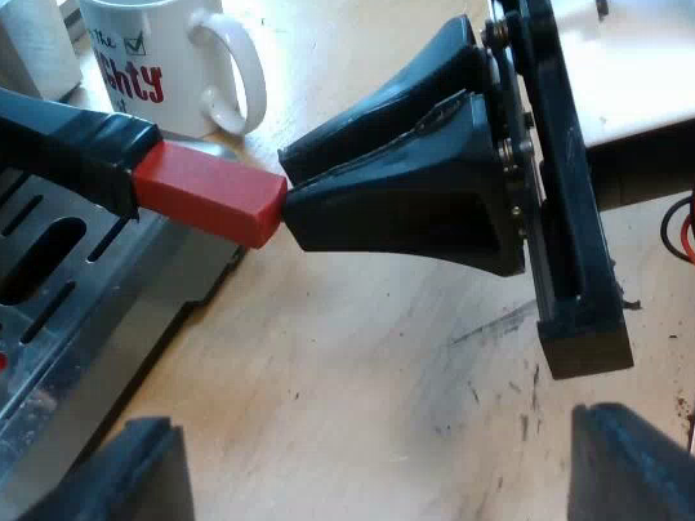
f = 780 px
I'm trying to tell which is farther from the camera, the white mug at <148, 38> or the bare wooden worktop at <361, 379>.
the white mug
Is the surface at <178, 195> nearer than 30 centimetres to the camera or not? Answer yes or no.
yes
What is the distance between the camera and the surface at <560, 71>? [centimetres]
20.2 centimetres
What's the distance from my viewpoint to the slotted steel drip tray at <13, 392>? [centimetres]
31.3 centimetres
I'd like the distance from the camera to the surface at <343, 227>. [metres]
0.240 metres
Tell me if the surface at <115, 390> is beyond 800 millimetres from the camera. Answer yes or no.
no
